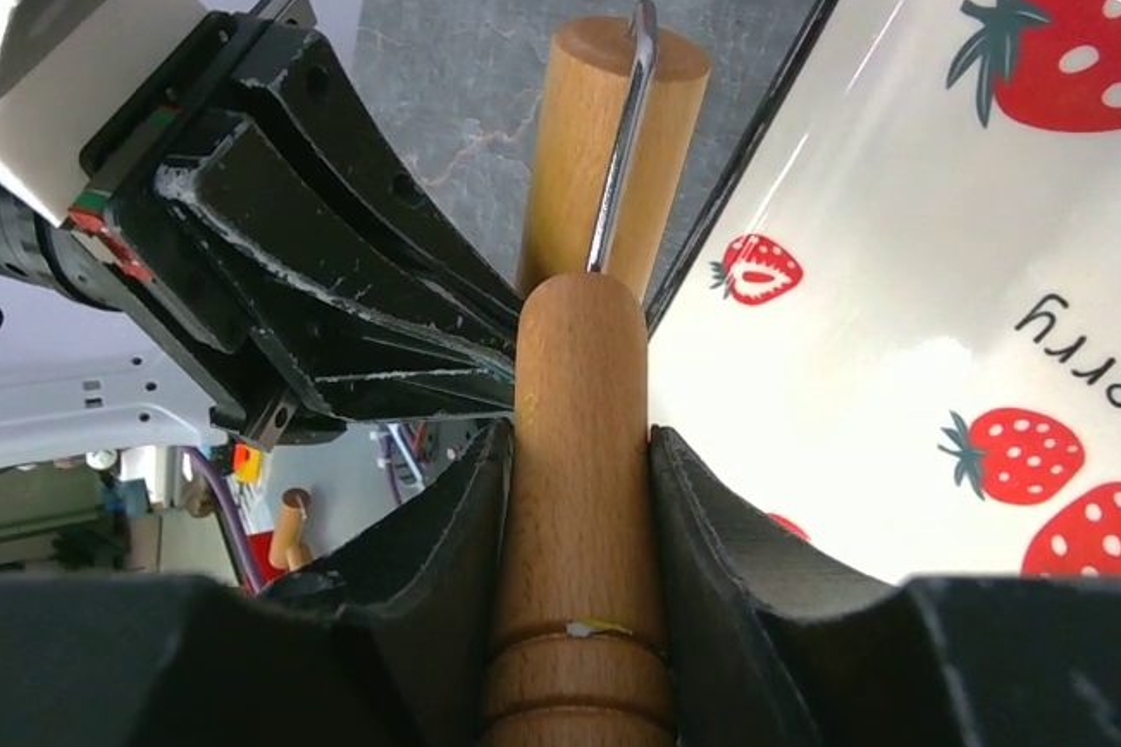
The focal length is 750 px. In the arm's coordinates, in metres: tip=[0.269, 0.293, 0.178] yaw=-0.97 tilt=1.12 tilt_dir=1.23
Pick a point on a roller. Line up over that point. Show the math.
Roller: pixel (577, 684)
Where the gripper would land: (961, 383)
Gap right in the picture ≈ 0.043 m, ignoring height (the point only appears left of the landing spot because of the viewpoint)
Gap up in the picture ≈ -0.022 m
Picture right, in the arm's axes = (cos(yaw), sin(yaw)) = (cos(-0.97), sin(-0.97)) = (0.565, -0.825)
Picture up, in the arm's axes = (-sin(yaw), cos(yaw)) = (0.825, 0.565)
Move = gap right × picture right + gap up × picture up = 0.043 × (0.565, -0.825) + (-0.022) × (0.825, 0.565) = (0.006, -0.048) m
Target = tip + move = (0.269, 0.293) + (0.006, -0.048) = (0.275, 0.245) m
Distance to move = √(0.006² + (-0.048)²) = 0.048 m
Lined up before the move (within 0.02 m)? 0.048 ≥ 0.02, so no
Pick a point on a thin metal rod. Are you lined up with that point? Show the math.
Thin metal rod: pixel (608, 193)
Where the gripper would land: (961, 383)
Gap right in the picture ≈ -0.022 m
Gap up in the picture ≈ 0.054 m
Picture right, in the arm's axes = (cos(yaw), sin(yaw)) = (cos(-0.97), sin(-0.97)) = (0.565, -0.825)
Picture up, in the arm's axes = (-sin(yaw), cos(yaw)) = (0.825, 0.565)
Move = gap right × picture right + gap up × picture up = -0.022 × (0.565, -0.825) + 0.054 × (0.825, 0.565) = (0.032, 0.049) m
Target = tip + move = (0.269, 0.293) + (0.032, 0.049) = (0.301, 0.342) m
Distance to move = √(0.032² + 0.049²) = 0.059 m
Lined up (within 0.02 m)? 0.059 ≥ 0.02, so no
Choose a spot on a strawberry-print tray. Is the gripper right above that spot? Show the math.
Strawberry-print tray: pixel (989, 302)
Where the gripper would land: (961, 383)
Gap right in the picture ≈ 0.009 m
Gap up in the picture ≈ 0.027 m
Picture right, in the arm's axes = (cos(yaw), sin(yaw)) = (cos(-0.97), sin(-0.97)) = (0.565, -0.825)
Picture up, in the arm's axes = (-sin(yaw), cos(yaw)) = (0.825, 0.565)
Move = gap right × picture right + gap up × picture up = 0.009 × (0.565, -0.825) + 0.027 × (0.825, 0.565) = (0.027, 0.008) m
Target = tip + move = (0.269, 0.293) + (0.027, 0.008) = (0.296, 0.301) m
Distance to move = √(0.027² + 0.008²) = 0.028 m
Lined up (within 0.02 m)? 0.028 ≥ 0.02, so no
